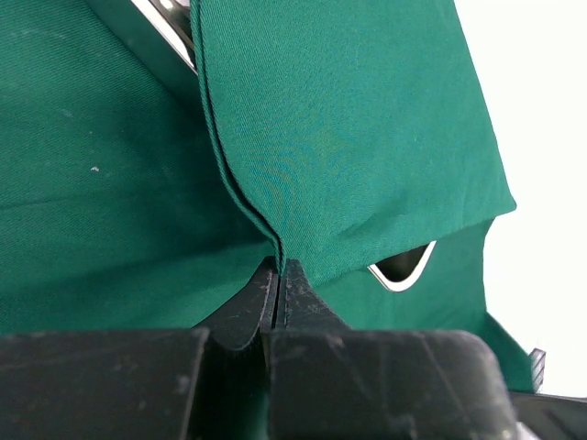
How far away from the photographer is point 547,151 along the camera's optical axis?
50.3cm

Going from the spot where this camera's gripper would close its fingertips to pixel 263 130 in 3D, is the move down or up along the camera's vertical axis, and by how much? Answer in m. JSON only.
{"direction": "up", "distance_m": 0.056}

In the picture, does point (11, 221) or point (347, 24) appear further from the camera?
point (347, 24)

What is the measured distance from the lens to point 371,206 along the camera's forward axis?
19.6 centimetres

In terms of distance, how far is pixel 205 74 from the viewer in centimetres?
12.9

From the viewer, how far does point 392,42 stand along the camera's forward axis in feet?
0.683

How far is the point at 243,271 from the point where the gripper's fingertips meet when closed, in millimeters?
45

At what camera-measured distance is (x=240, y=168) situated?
14.3 centimetres

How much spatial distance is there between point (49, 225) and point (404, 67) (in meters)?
0.205

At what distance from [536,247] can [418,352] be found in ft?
2.013

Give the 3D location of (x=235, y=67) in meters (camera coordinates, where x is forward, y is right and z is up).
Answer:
(0.137, -0.023, 0.061)

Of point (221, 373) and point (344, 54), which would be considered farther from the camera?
point (344, 54)

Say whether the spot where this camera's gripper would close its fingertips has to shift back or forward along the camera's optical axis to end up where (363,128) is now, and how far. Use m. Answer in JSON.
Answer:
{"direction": "forward", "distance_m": 0.046}

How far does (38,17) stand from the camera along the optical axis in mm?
121

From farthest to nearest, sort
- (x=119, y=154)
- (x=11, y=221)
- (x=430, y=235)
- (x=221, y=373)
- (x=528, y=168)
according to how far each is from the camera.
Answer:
(x=528, y=168)
(x=430, y=235)
(x=119, y=154)
(x=11, y=221)
(x=221, y=373)

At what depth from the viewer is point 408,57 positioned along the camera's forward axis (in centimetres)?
22.1

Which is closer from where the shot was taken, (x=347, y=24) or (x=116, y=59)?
(x=116, y=59)

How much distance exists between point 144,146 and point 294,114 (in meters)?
0.066

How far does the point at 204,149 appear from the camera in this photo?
0.167 meters

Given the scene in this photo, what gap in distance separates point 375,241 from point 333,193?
37mm

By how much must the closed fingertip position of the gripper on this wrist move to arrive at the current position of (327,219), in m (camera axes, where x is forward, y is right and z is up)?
(0.023, 0.021, 0.019)

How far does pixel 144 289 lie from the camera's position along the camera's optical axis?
15.5cm

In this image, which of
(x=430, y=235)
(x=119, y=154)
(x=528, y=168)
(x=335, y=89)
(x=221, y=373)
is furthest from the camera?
(x=528, y=168)

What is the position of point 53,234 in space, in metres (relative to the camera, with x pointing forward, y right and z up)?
(0.132, -0.090, -0.003)

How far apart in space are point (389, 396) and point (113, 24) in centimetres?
15.3

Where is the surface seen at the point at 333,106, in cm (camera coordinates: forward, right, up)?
(17.8, 1.8, 5.9)

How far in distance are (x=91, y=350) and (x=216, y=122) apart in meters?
0.114
